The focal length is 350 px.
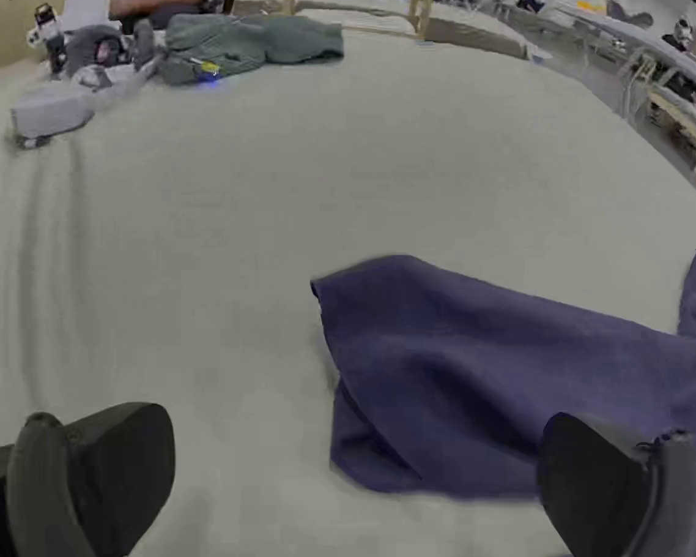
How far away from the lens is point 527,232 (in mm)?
256

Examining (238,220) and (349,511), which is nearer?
(349,511)

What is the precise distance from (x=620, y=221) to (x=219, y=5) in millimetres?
1301

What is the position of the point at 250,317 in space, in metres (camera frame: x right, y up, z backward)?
(-0.052, -0.022, -0.182)

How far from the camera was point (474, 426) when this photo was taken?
148 mm

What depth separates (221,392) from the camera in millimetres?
153

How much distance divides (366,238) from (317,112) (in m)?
0.20

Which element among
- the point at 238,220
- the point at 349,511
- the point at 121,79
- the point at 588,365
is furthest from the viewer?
the point at 121,79

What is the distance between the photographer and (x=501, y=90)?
0.50 metres

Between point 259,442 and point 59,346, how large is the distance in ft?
0.42

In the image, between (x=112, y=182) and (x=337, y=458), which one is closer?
(x=337, y=458)

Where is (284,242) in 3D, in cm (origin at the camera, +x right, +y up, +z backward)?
(-4.1, 2.3, -22.1)

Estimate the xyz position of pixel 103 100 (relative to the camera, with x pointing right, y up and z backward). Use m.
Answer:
(-0.334, 0.232, -0.351)

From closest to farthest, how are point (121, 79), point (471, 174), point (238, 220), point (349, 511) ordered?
point (349, 511), point (238, 220), point (471, 174), point (121, 79)

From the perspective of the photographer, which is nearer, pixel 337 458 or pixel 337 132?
pixel 337 458

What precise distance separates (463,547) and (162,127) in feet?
1.34

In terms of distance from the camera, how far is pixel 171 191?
24.3 cm

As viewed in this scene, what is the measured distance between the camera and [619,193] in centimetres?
33.1

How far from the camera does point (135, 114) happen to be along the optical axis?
0.32m

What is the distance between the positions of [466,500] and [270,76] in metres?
0.50

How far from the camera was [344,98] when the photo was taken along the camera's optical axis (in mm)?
385

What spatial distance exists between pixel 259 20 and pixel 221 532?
0.64 m

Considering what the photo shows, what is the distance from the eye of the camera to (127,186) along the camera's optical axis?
0.24m
